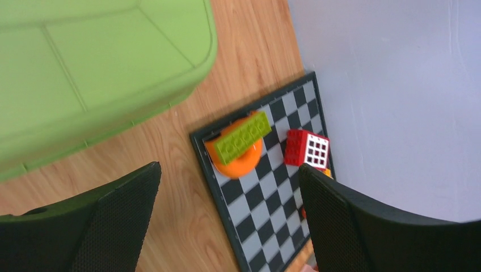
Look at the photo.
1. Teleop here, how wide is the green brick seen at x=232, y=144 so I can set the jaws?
approximately 0.033 m
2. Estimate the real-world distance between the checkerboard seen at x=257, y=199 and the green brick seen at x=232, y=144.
approximately 0.126 m
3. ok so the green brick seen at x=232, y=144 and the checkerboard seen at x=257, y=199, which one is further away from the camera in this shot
the checkerboard
